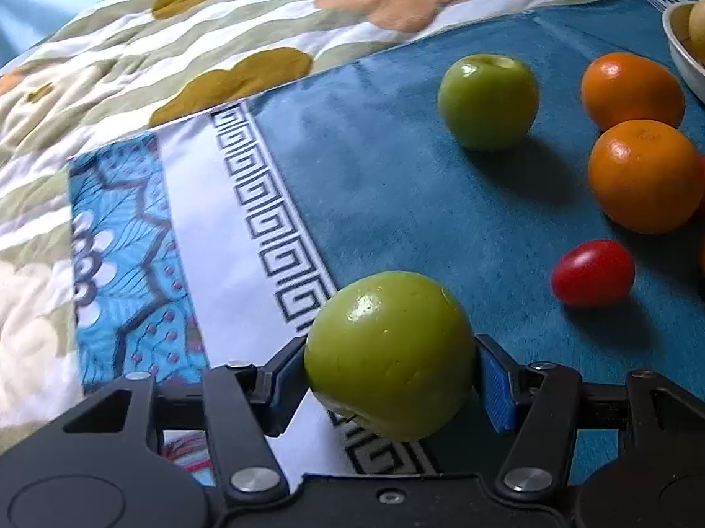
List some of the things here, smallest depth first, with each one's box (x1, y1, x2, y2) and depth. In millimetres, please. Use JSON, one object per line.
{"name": "red tomato", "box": [551, 239, 635, 308], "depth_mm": 168}
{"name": "orange fruit", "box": [588, 119, 704, 234], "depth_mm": 177}
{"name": "orange fruit", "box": [580, 52, 685, 131], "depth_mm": 210}

